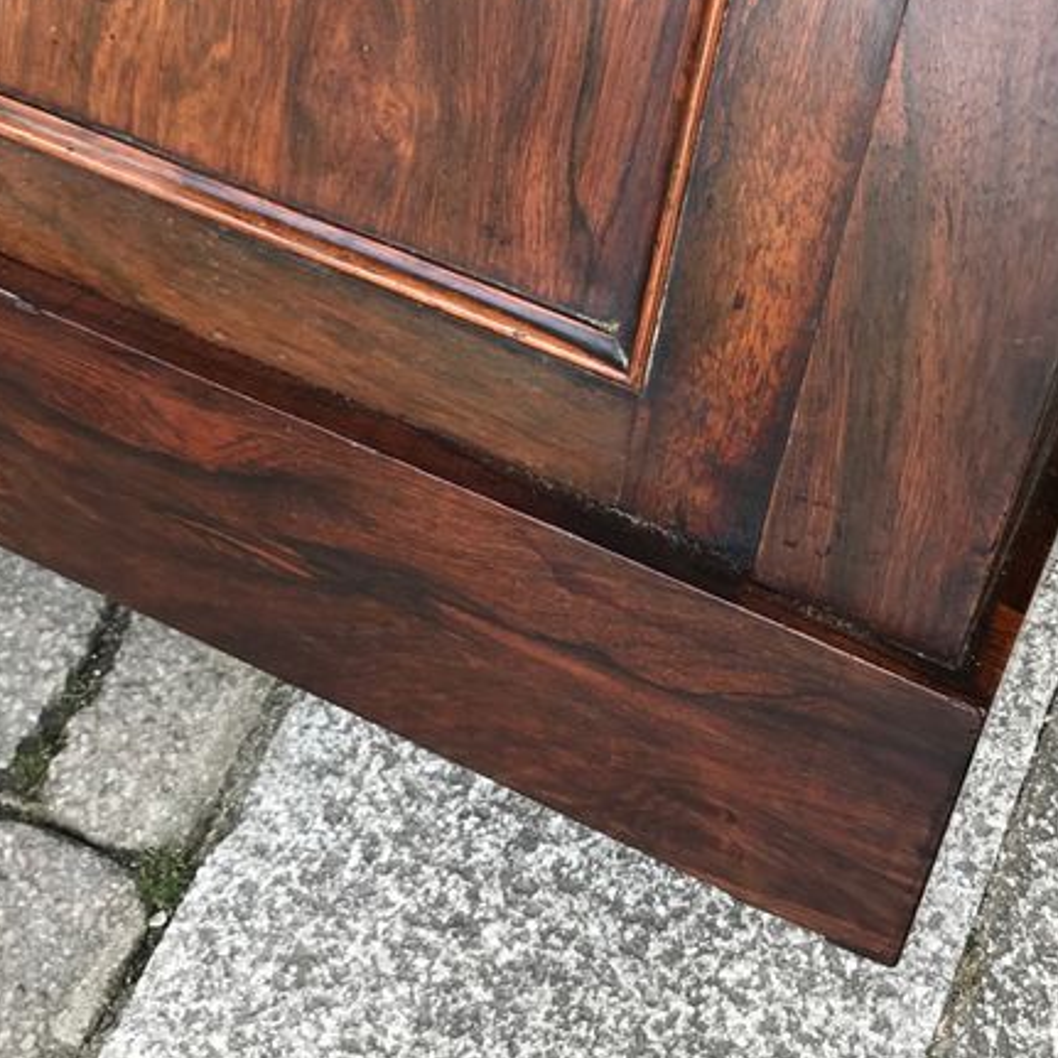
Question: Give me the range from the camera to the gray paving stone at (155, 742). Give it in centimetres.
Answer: approx. 90.1 centimetres

